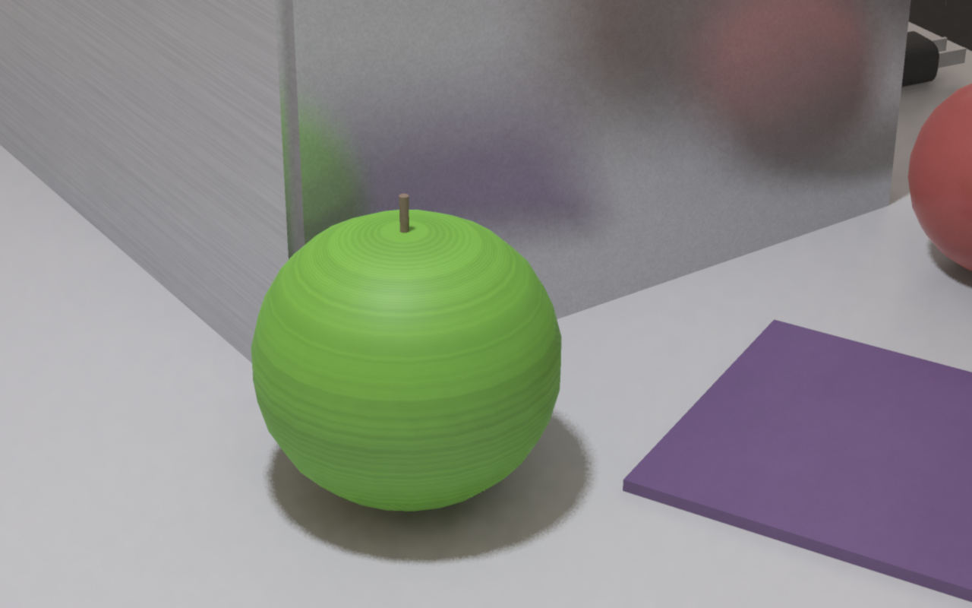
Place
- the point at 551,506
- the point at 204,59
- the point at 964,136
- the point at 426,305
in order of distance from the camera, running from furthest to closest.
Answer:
the point at 964,136 → the point at 204,59 → the point at 551,506 → the point at 426,305

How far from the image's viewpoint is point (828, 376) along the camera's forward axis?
1.967 ft

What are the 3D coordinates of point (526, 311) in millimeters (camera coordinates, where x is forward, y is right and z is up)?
(516, 10, -2)

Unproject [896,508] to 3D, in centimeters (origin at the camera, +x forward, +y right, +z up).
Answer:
(53.9, 11.1, -5.5)

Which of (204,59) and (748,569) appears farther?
(204,59)

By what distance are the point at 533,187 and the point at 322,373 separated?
0.131 m

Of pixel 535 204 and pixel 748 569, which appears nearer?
pixel 748 569

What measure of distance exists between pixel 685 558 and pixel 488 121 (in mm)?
145

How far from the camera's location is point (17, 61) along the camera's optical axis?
2.347 ft

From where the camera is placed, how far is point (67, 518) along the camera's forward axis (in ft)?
1.775

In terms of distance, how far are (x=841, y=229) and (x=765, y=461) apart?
0.158 metres

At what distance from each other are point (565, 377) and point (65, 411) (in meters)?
0.149

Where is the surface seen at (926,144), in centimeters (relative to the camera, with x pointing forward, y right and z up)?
(64.3, 14.2, 5.1)

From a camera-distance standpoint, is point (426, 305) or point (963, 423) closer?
point (426, 305)

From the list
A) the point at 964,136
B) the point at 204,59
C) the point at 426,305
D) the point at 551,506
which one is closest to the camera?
the point at 426,305

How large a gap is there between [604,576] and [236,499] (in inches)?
4.15

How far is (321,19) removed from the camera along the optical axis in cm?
54.1

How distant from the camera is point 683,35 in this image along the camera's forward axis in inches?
24.40

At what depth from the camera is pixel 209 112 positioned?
1.933ft

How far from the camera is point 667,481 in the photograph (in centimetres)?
55.0

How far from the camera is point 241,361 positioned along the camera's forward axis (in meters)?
0.615

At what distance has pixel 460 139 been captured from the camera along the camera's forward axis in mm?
585

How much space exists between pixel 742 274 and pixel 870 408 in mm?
94
